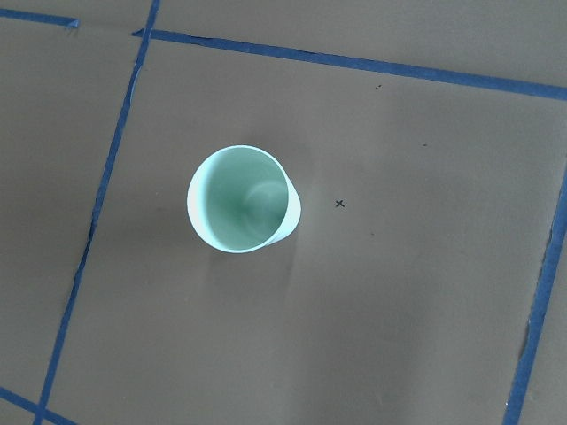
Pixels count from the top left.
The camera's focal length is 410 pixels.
**Question:** Camera distance of the spot at (252, 216)? Answer in a sentence.
**Answer:** Seen from the camera, the spot at (252, 216) lies at a depth of 36.7 centimetres.

**Question:** What's the spatial distance between the spot at (336, 289) and the spot at (252, 216)? Answer in a sentence.
**Answer:** The actual distance between the spot at (336, 289) and the spot at (252, 216) is close to 9.7 centimetres.

**Question:** Which of the spot at (133, 49) and the spot at (371, 184) is at the front, depth-wise? Answer in a sentence.
**Answer:** Depth-wise, of the spot at (133, 49) and the spot at (371, 184), the nearer is the spot at (371, 184).

**Question:** How far does the camera sit from the spot at (316, 176)? Answer in a sentence.
**Answer:** In camera coordinates, the spot at (316, 176) has a depth of 35.7 centimetres.

**Question:** The spot at (276, 222) is how far from the camera? Answer in a sentence.
**Answer:** The camera is separated from the spot at (276, 222) by 36.1 centimetres.

**Question:** Camera-to-spot at (336, 289) range? Answer in a sentence.
**Answer:** The spot at (336, 289) lies at roughly 34.4 centimetres from the camera.

**Question:** From the camera, how far is the spot at (421, 335)? Answer in a sentence.
**Answer:** The camera is separated from the spot at (421, 335) by 32.4 centimetres.

**Question:** distance the spot at (276, 222) and the spot at (133, 49)
Answer in a sentence.
**Answer:** The spot at (276, 222) and the spot at (133, 49) sit about 23.8 centimetres from each other.

